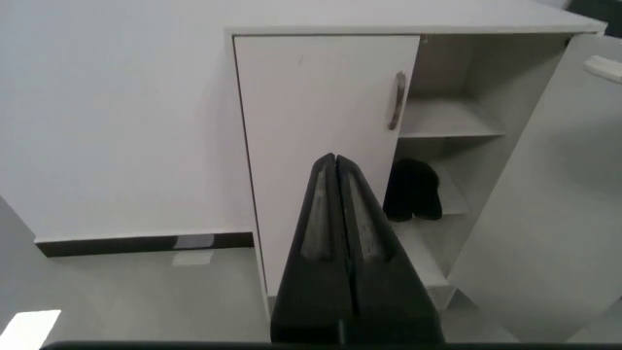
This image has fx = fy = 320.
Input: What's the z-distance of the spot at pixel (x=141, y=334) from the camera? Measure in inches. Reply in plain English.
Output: The z-distance from the camera to the spot at pixel (x=141, y=334) is 29.7 inches.
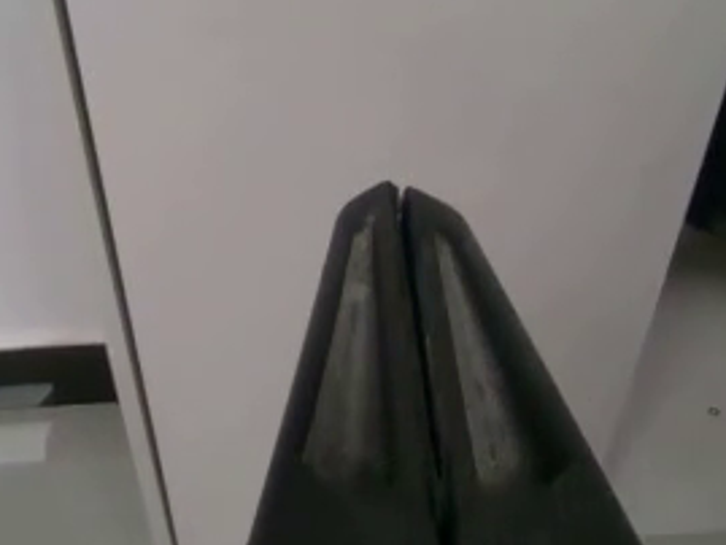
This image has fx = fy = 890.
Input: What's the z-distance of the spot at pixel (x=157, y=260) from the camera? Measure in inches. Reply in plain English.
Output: The z-distance from the camera to the spot at pixel (x=157, y=260) is 14.1 inches.
